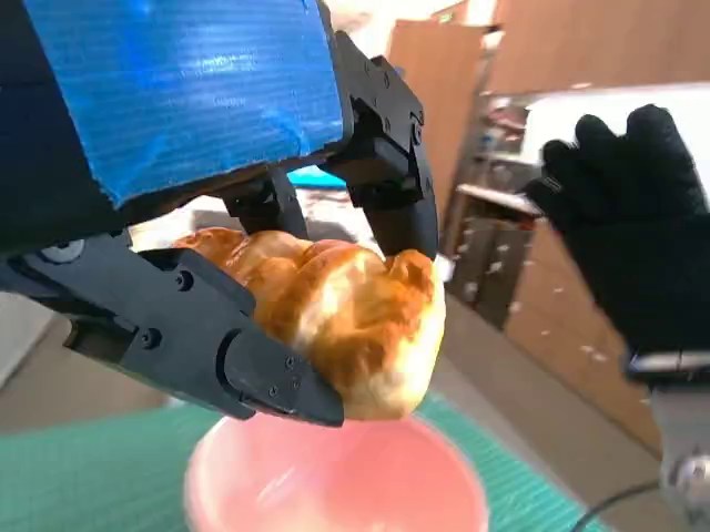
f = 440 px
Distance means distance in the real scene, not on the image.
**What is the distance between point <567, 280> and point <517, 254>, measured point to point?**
44 cm

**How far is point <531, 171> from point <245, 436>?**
273 cm

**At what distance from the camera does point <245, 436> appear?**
35 cm

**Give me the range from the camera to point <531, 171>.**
269 cm

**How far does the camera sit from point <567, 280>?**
226 cm

